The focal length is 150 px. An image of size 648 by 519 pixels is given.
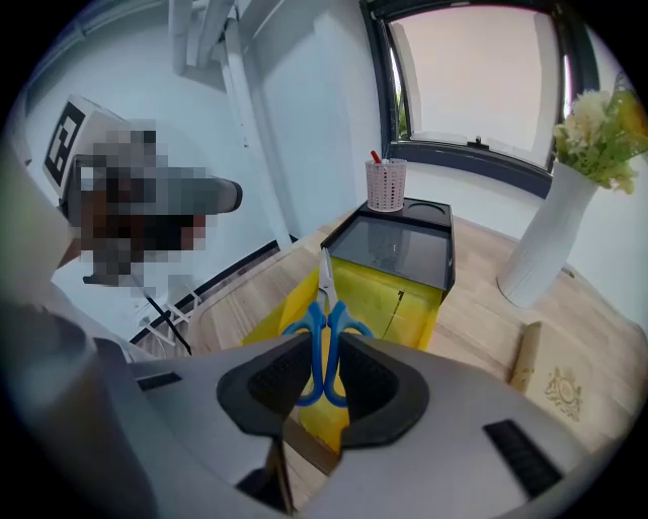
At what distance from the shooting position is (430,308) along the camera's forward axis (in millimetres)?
197

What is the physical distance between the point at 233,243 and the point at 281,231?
62.6cm

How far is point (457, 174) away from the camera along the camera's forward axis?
546 mm

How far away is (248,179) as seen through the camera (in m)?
1.292

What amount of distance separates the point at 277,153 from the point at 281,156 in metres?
0.061

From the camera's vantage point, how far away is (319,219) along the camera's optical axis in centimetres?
111.4

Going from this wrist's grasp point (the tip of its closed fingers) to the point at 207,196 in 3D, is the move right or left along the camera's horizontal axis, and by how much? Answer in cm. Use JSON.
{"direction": "left", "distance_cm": 7.5}

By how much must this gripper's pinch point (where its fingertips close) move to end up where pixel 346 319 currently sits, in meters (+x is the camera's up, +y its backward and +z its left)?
(0.000, -0.018, -0.024)

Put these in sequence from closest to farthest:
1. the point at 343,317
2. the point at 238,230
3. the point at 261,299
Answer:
the point at 343,317, the point at 261,299, the point at 238,230

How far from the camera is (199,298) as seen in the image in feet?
4.197

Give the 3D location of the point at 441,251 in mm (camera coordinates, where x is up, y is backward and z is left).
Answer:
(10, -214, -188)

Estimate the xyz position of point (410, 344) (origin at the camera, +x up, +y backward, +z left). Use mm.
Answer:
(-117, -177, -115)

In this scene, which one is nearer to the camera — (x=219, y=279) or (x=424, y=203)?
(x=424, y=203)

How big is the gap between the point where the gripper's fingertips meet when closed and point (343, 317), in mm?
29

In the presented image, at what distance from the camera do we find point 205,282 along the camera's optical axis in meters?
1.372

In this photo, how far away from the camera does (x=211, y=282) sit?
4.618 ft

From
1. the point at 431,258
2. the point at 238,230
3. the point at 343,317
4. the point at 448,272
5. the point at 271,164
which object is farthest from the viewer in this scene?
the point at 238,230

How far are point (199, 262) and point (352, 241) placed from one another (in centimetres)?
164.8

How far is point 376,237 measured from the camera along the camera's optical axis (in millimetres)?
273

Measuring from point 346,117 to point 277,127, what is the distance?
646mm

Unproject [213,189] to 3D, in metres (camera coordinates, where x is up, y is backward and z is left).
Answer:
(0.047, -0.086, 0.078)

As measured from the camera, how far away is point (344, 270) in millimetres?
297

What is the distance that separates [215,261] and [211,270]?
0.365ft

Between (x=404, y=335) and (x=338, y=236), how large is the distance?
0.654 feet

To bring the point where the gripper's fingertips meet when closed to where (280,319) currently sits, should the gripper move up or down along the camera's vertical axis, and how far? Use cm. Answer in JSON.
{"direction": "down", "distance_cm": 4.3}

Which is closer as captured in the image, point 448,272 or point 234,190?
point 234,190

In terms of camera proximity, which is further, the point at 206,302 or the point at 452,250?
the point at 206,302
